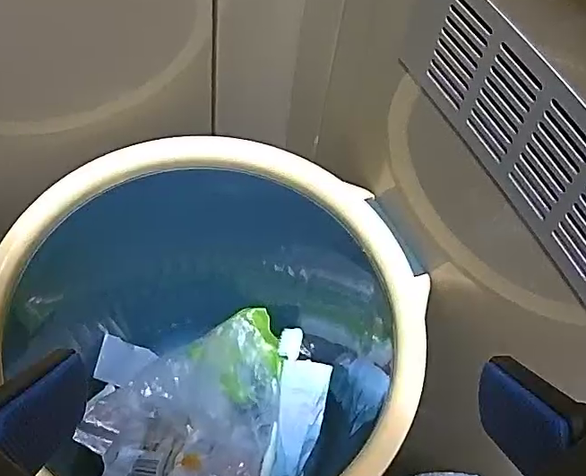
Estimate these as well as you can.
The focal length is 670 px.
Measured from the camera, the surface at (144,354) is 22.7in away.
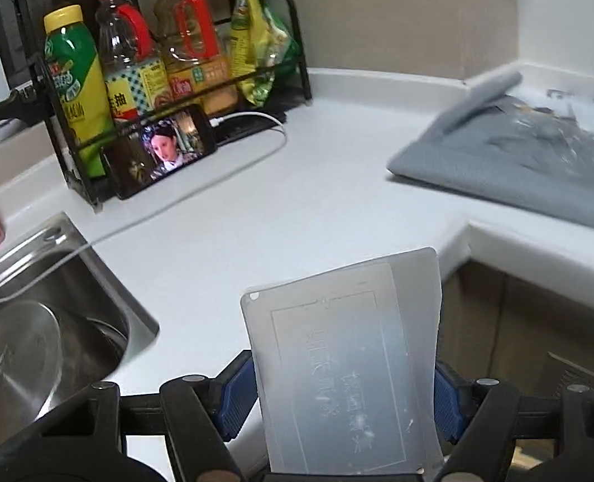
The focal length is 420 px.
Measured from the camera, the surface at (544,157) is 14.5in away.
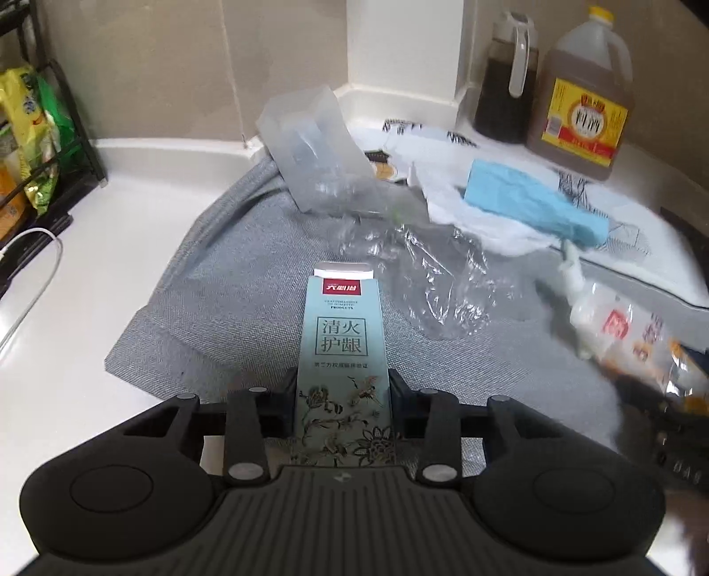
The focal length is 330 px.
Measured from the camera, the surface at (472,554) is 1.4in away.
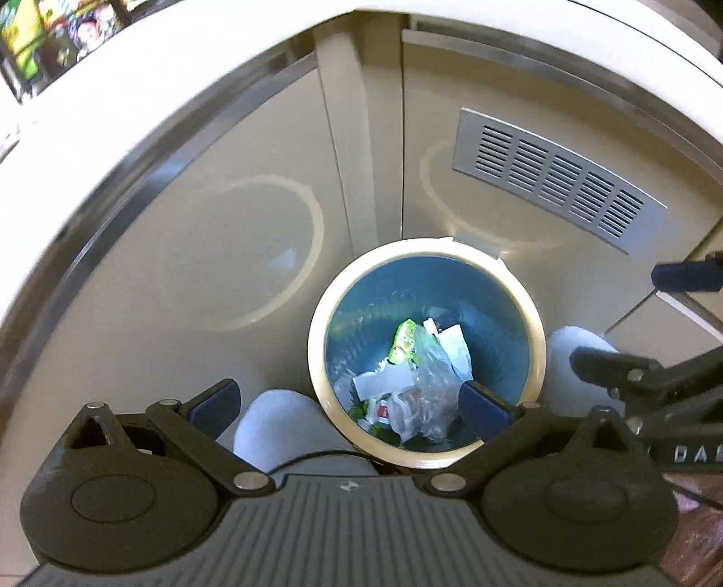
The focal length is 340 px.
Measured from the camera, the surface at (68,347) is 5.9in away.
